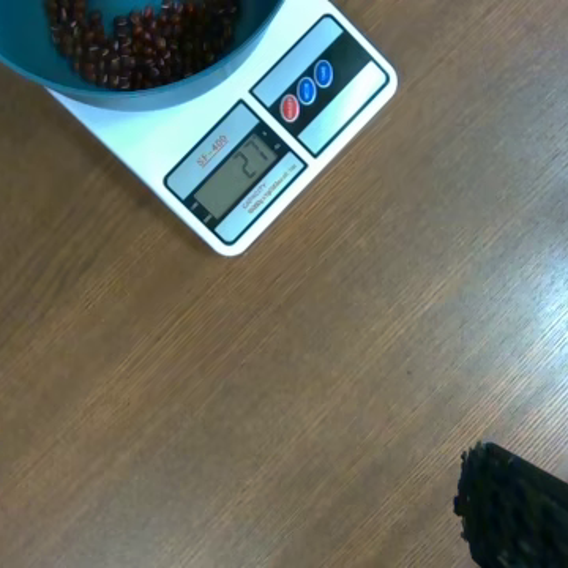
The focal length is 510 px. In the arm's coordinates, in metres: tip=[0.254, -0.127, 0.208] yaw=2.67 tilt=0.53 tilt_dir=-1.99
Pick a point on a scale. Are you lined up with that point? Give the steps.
Scale: at (232, 150)
Spot straight below the gripper: (240, 367)
Gap right in the picture ~ -0.005 m
Gap up in the picture ~ 0.128 m
Picture right, in the arm's axes = (cos(yaw), sin(yaw)) = (cos(2.67), sin(2.67)) = (-0.891, 0.454)
Picture up, in the arm's axes = (-sin(yaw), cos(yaw)) = (-0.454, -0.891)
Move = gap right * picture right + gap up * picture up = -0.005 * (-0.891, 0.454) + 0.128 * (-0.454, -0.891) = (-0.054, -0.116) m
Target = tip + move = (0.254, -0.127) + (-0.054, -0.116) = (0.200, -0.243) m
Distance to move = sqrt((-0.054)**2 + (-0.116)**2) = 0.128 m
Lined up (within 0.02 m)? 0.128 >= 0.02, so no
